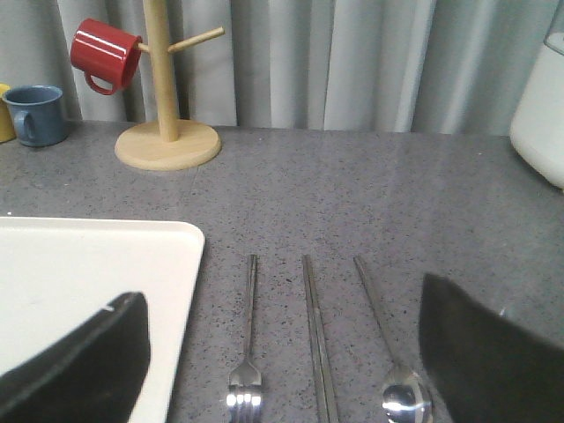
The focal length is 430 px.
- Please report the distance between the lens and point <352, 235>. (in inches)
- Maybe 19.0 inches.
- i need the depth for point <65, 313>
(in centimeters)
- Approximately 37.6 centimeters.
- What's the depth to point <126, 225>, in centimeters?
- Maybe 46.9 centimeters.
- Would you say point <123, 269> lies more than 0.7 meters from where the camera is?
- no
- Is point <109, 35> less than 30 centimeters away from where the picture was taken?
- no
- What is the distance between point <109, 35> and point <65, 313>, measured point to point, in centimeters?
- It's about 34.6 centimeters.
